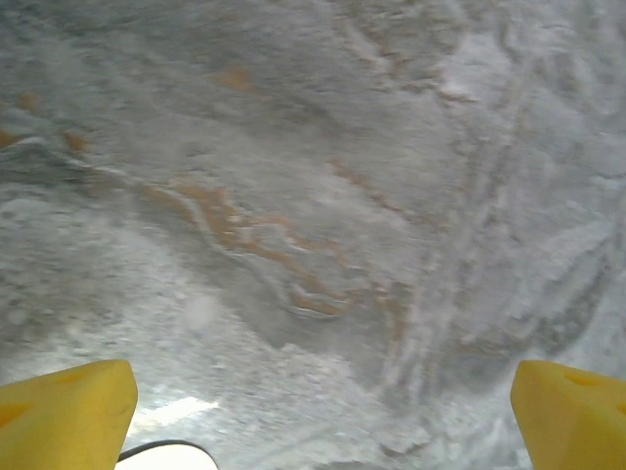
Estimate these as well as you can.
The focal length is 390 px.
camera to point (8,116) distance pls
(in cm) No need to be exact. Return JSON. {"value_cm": 9}
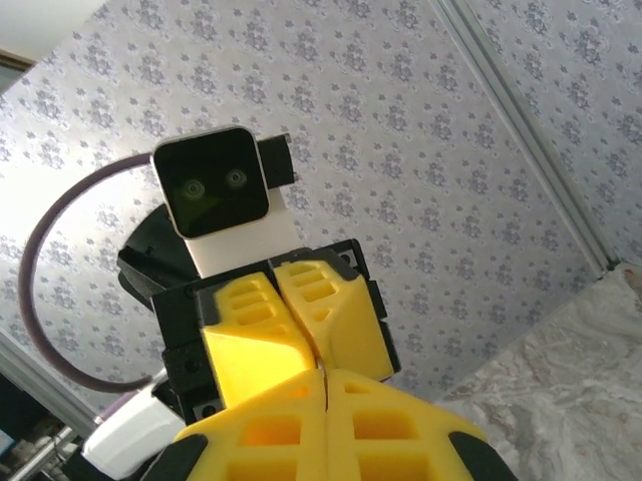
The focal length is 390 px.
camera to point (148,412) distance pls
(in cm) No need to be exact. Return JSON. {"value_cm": 33}
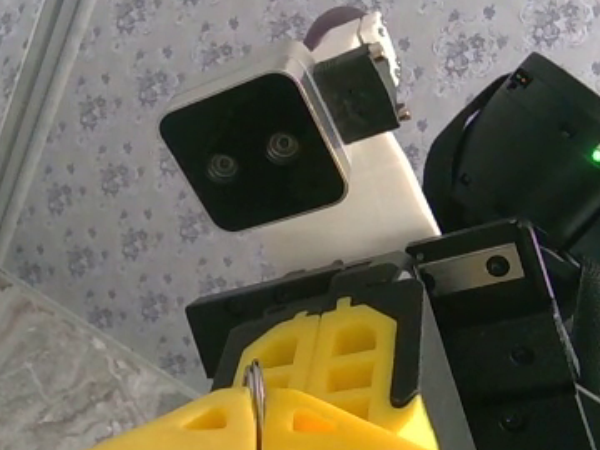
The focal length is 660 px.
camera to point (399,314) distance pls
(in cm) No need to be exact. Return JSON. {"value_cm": 15}
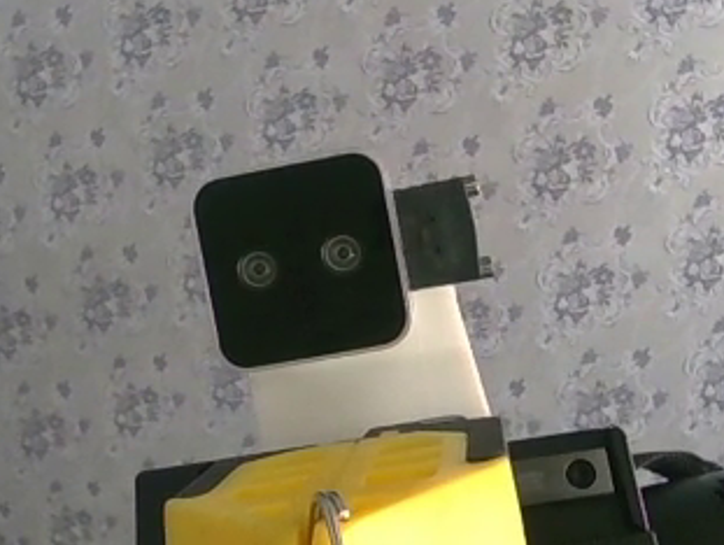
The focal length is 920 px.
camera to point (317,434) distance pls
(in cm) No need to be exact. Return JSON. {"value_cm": 20}
